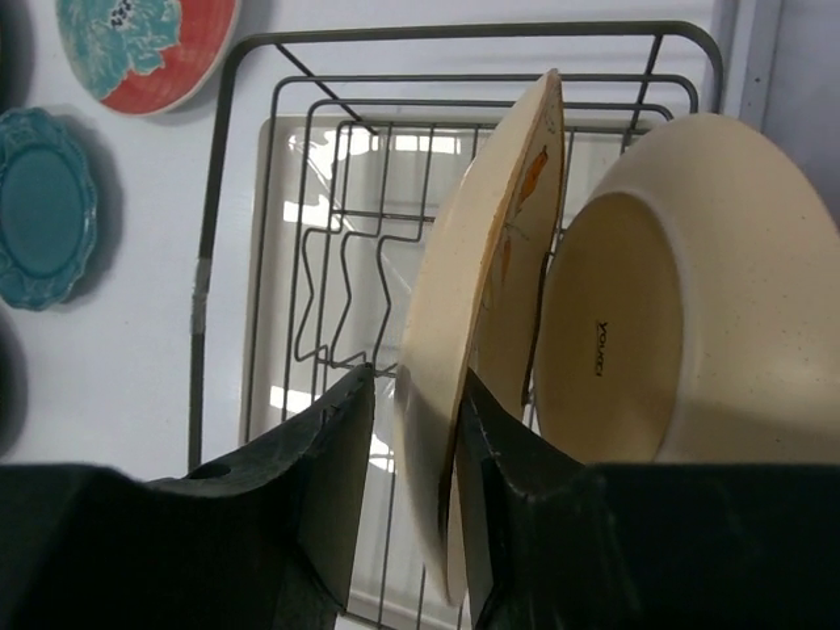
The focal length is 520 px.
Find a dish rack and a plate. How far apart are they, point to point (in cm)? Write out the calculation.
Dish rack: at (436, 117), depth: about 34.9 cm
Plate: at (47, 190), depth: about 53.1 cm
Difference in the image plane: about 40.2 cm
Depth difference = 53.1 - 34.9 = 18.2 cm
Distance = sqrt(difference in the image plane^2 + depth difference^2) = sqrt(40.2^2 + 18.2^2) = 44.1 cm
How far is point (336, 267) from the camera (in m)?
0.403
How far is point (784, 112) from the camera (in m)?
0.309
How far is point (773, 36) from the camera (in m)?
0.312
